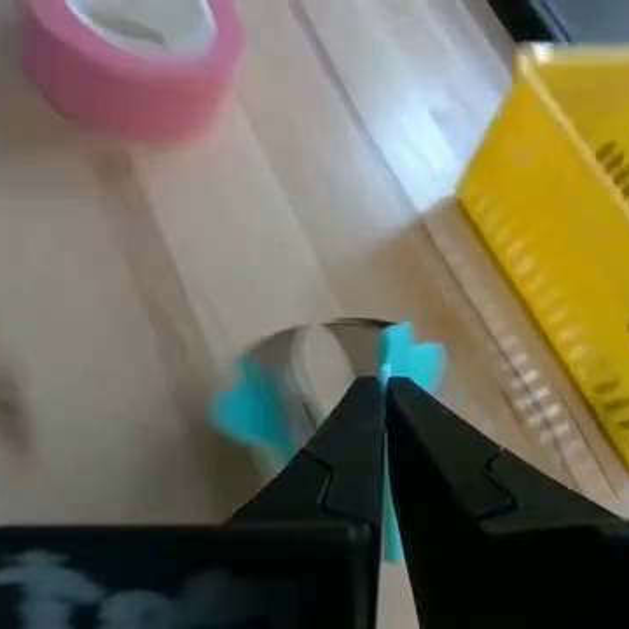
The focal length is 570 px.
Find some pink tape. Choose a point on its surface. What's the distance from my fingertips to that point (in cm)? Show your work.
Where the fingertips would meet: at (397, 408), depth ~ 10.9 cm
Pink tape: at (131, 58), depth ~ 15.0 cm
Ahead = object depth - fingertip depth = 15.0 - 10.9 = 4.1 cm
Right of the fingertips ~ -6.6 cm
Down from the fingertips ~ -8.5 cm
Total distance = sqrt(ahead**2 + right**2 + down**2) = sqrt(4.1**2 + (-6.6)**2 + (-8.5)**2) = 11.5 cm
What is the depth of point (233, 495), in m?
0.134
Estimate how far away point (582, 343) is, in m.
0.193
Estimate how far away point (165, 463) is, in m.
0.130
